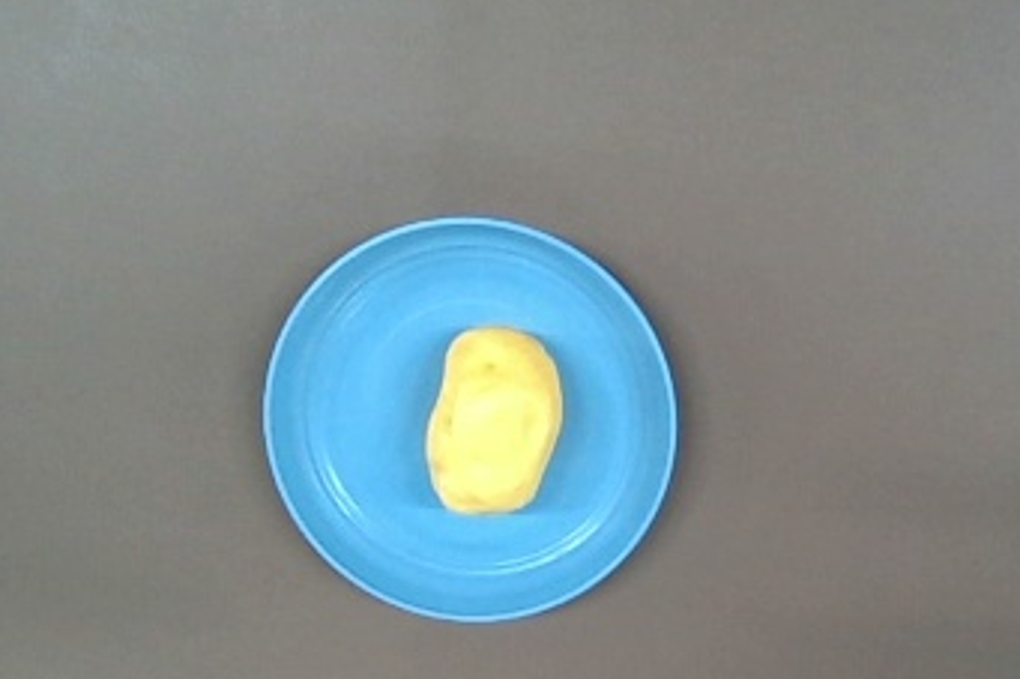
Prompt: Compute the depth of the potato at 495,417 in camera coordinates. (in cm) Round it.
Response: around 53 cm

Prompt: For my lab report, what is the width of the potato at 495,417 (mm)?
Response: around 58 mm

